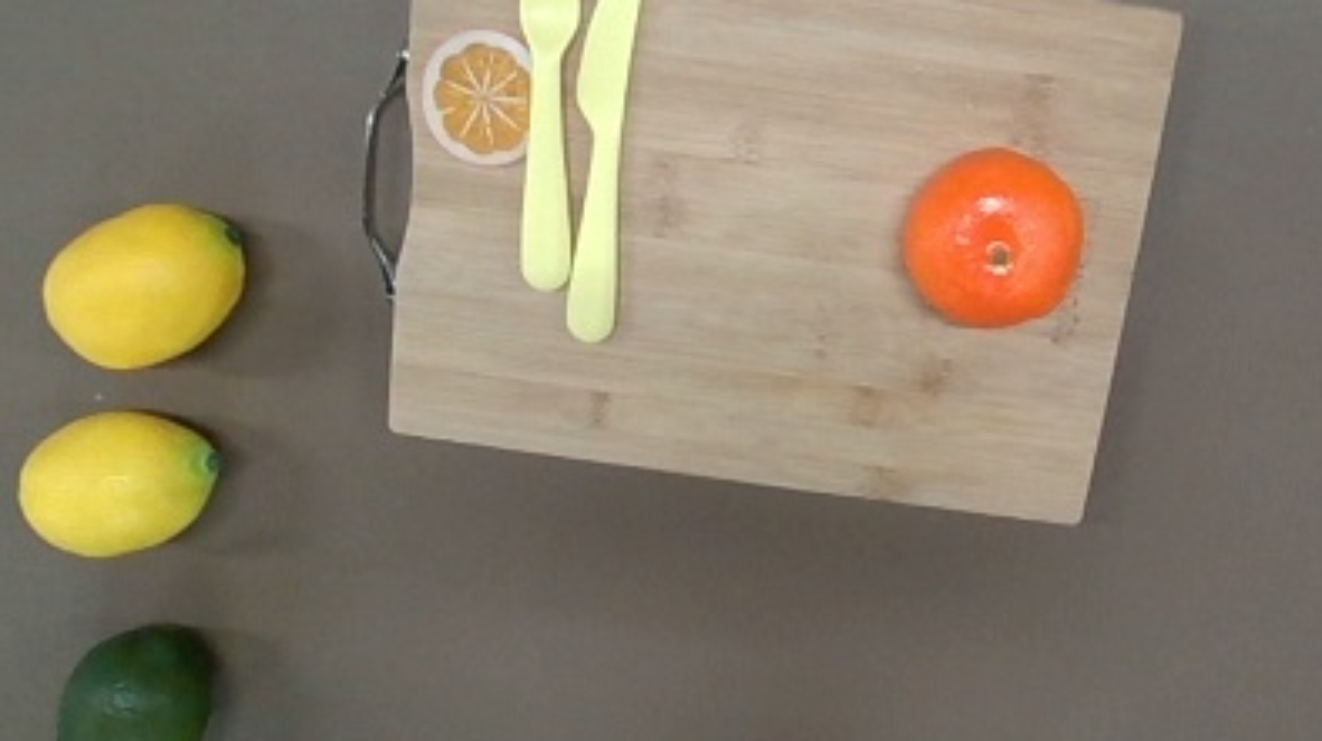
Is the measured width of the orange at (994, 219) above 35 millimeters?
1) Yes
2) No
1
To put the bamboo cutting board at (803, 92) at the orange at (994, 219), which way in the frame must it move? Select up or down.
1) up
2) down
2
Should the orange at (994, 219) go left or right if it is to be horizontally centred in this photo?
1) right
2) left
2
